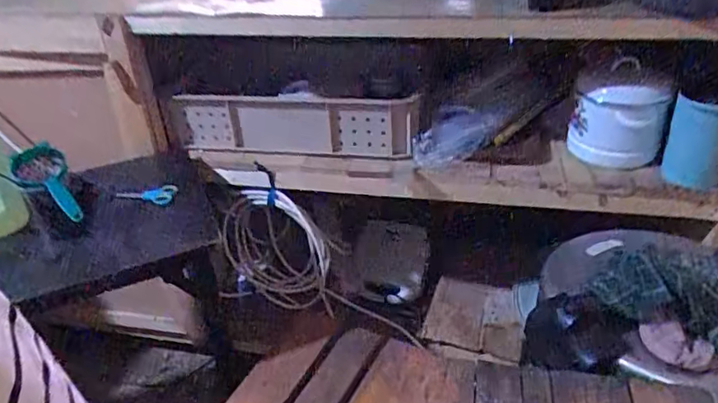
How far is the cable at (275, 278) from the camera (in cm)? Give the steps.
Endpoints: (229, 207), (332, 314)
Physical size ≈ 34.4 cm
Apparent size = sqrt((332 - 229)^2 + (314 - 207)^2) = 149 px
Focal length ≈ 560 px
Depth = focal length * physical size / apparent size = 560 * 34.4 / 149 = 129.3 cm
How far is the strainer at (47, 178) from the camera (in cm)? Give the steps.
Endpoints: (9, 165), (83, 213)
Physical size ≈ 13.8 cm
Apparent size = sqrt((83 - 9)^2 + (213 - 165)^2) = 88 px
Depth = focal length * physical size / apparent size = 560 * 13.8 / 88 = 87.8 cm
